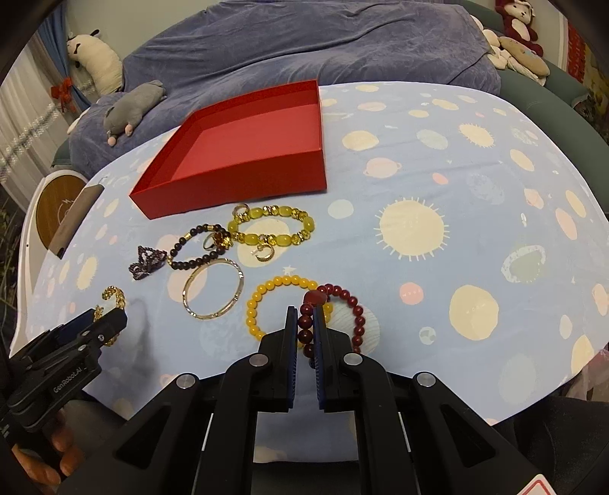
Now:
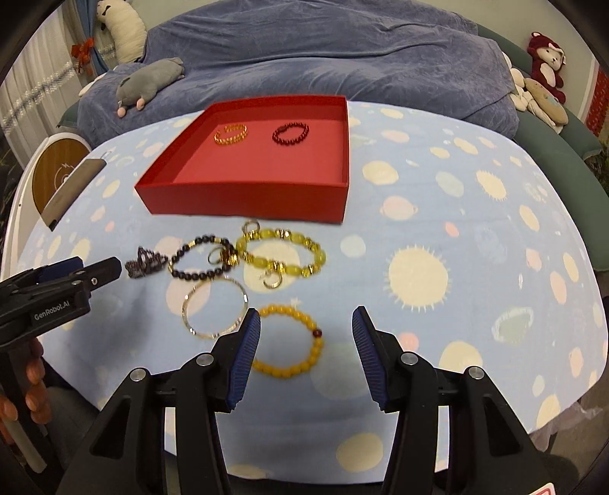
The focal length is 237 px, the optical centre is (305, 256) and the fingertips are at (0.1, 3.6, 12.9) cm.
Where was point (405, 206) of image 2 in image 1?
[388, 164]
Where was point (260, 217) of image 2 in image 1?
[247, 200]
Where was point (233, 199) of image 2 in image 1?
[221, 189]
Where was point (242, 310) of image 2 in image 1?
[238, 287]
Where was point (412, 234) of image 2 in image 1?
[399, 189]
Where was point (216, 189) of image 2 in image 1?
[201, 180]
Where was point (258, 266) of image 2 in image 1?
[250, 243]
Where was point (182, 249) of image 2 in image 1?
[179, 242]
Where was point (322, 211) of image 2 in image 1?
[305, 181]
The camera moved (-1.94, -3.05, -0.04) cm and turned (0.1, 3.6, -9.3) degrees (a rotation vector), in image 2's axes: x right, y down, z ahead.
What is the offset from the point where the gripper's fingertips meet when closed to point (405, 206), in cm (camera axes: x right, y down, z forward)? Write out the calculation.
Same point in image 1: (388, 164)
Lens distortion: too large to triangulate
Estimated depth: about 24.8 cm
Right of the camera: about 11.3 cm
Down from the camera: about -5.7 cm
Offset = (right, down, depth) - fingertips = (11.3, -5.7, 24.8) - (0.1, 3.6, 12.9) = (11.2, -9.3, 11.9) cm
Would the fingertips close on that exact spot? no
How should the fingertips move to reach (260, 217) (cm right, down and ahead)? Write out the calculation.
Same point in image 1: (247, 200)
Lens distortion: too large to triangulate
Estimated depth: about 24.6 cm
Right of the camera: about -4.9 cm
Down from the camera: about -4.1 cm
Offset = (right, down, depth) - fingertips = (-4.9, -4.1, 24.6) - (0.1, 3.6, 12.9) = (-5.0, -7.7, 11.7) cm
Would the fingertips close on that exact spot? no
